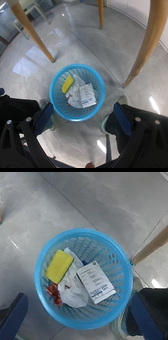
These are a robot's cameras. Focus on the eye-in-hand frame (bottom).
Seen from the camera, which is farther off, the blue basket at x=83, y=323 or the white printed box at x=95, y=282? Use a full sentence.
Given the blue basket at x=83, y=323 and the white printed box at x=95, y=282, the farther one from the lens is the white printed box.
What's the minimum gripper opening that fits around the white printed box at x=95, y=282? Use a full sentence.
To fit around the white printed box at x=95, y=282, the fingers should spread 6.7 cm.
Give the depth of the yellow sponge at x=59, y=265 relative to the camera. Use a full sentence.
From the lens, the yellow sponge at x=59, y=265 is about 39.4 cm away.
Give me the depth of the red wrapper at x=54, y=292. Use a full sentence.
The range from the camera to the red wrapper at x=54, y=292 is 42.5 cm.
